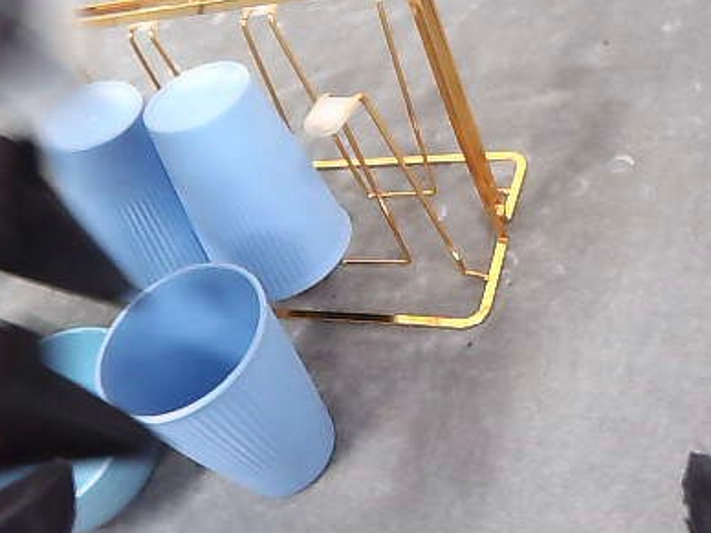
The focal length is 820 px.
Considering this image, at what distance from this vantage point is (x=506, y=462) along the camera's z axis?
0.38 m

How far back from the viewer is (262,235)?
16.51 inches

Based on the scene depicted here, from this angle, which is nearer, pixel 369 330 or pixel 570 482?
pixel 570 482

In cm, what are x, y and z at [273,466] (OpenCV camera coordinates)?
(-3.8, 9.2, 38.0)

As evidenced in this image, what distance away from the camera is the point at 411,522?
379mm

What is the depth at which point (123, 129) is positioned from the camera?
1.362ft

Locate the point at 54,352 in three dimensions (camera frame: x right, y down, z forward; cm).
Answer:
(-17.1, 4.9, 47.4)

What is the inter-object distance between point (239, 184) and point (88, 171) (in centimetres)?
8.0

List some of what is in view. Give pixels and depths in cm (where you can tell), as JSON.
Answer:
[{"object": "cup", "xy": [220, 381]}, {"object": "bowl", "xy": [118, 482], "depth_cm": 41.0}, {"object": "cupboard", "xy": [448, 90], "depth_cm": 38.4}]

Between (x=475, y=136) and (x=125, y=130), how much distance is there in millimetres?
174

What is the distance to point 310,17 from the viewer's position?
2.273 ft

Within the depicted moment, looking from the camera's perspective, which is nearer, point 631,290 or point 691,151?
point 631,290

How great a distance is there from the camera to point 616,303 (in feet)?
1.34

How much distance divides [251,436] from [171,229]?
0.473 feet

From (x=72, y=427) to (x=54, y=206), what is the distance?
0.11 meters

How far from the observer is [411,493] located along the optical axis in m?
0.39

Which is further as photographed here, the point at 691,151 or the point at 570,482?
the point at 691,151

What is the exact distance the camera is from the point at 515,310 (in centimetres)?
43.1
